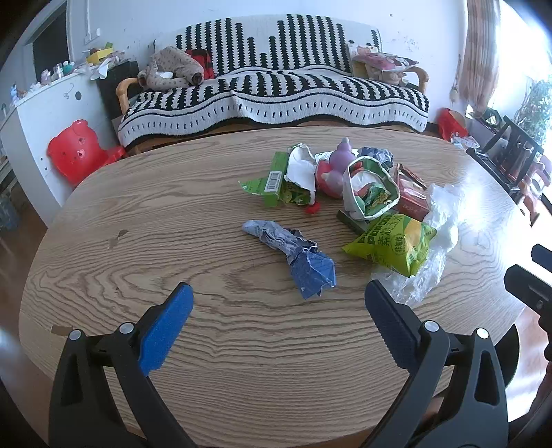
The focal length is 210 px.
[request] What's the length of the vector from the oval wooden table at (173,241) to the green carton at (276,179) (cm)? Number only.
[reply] 15.9
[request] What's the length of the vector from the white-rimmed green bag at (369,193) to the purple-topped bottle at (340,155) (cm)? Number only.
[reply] 7.6
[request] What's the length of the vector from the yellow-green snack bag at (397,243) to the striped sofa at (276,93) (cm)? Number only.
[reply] 85.1
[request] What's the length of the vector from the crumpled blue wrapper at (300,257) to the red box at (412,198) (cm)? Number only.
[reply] 18.2
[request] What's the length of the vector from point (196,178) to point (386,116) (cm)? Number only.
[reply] 98.0
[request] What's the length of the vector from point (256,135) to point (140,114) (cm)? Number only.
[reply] 74.6
